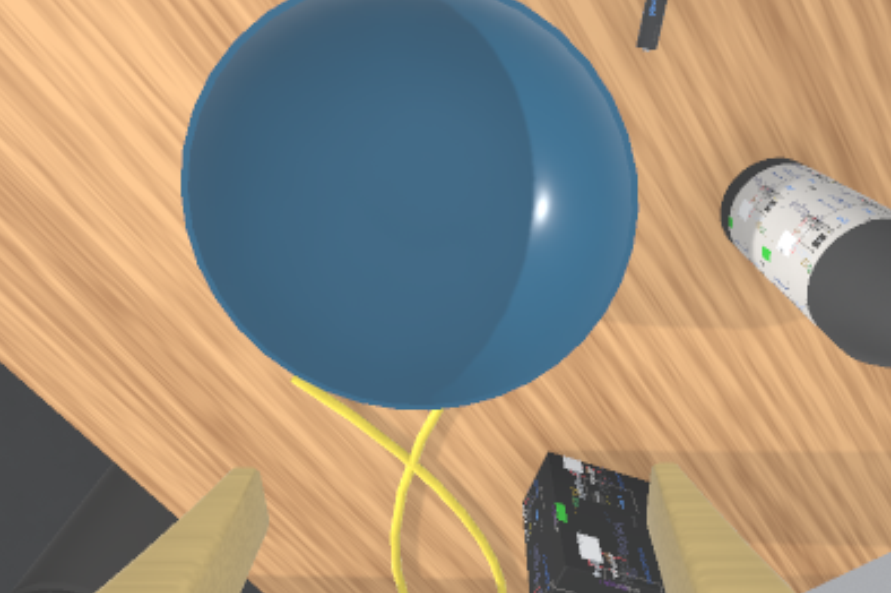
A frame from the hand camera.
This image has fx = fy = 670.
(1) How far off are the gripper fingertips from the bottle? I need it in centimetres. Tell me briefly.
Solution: Approximately 18.2 centimeters.
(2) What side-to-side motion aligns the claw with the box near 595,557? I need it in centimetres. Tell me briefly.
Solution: Maybe 6.0 centimeters to the right.
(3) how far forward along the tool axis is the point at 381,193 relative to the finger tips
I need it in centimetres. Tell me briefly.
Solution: Roughly 23.9 centimeters.
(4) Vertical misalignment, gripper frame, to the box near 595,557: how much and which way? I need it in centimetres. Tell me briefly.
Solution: Estimate: 18.6 centimeters down.
